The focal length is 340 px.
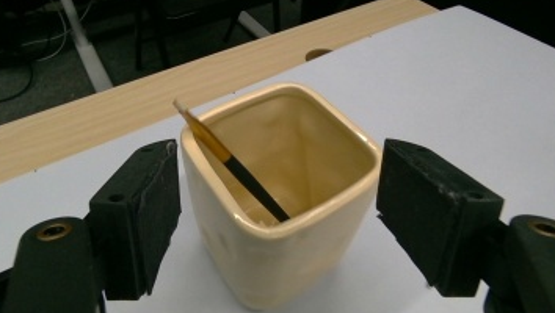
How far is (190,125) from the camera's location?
0.548 feet

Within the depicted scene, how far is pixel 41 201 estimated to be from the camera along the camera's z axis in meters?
0.26

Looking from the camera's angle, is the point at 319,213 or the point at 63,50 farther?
the point at 63,50

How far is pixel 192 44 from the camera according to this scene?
59.36 inches

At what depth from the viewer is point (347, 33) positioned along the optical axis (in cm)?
49.6

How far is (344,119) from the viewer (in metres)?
0.18

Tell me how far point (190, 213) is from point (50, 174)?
0.13 m

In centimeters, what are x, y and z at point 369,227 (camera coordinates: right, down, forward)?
(7.1, 5.5, 26.7)

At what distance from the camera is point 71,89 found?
1.28 m

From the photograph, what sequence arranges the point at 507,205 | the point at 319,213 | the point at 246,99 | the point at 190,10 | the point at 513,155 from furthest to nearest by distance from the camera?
the point at 190,10, the point at 513,155, the point at 507,205, the point at 246,99, the point at 319,213

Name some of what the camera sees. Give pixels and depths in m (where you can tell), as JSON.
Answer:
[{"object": "brush", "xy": [229, 160], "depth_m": 0.174}, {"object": "cup", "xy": [282, 194]}]

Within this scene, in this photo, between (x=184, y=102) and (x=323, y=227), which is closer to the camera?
(x=323, y=227)

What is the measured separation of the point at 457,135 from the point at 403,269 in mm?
163

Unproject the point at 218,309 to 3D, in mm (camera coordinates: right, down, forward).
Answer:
(-39, 101, 219)

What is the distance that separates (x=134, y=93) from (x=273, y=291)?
294 millimetres

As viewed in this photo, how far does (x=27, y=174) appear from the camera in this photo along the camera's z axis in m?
0.28

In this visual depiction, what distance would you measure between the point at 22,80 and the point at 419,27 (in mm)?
1467

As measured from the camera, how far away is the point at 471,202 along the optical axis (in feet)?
0.24
